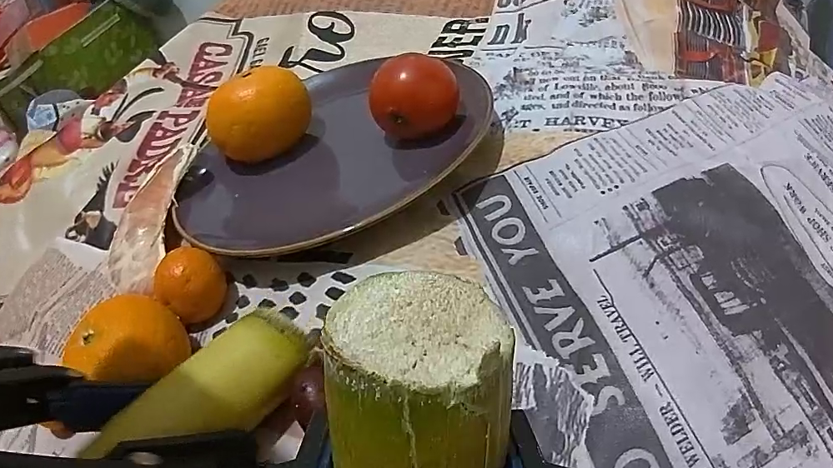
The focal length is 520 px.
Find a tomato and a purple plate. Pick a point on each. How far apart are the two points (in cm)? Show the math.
Tomato: pixel (413, 92), depth ≈ 25.0 cm
Purple plate: pixel (343, 178), depth ≈ 27.8 cm
Difference across the image ≈ 5.5 cm
Depth difference = 27.8 − 25.0 = 2.8 cm
Distance = √(difference across the image² + depth difference²) = √(5.5² + 2.8²) = 6.2 cm
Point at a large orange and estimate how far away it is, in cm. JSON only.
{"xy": [126, 340], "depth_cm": 18.6}
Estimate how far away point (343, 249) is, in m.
0.243
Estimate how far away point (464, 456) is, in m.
0.085
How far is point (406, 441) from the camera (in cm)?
8.2
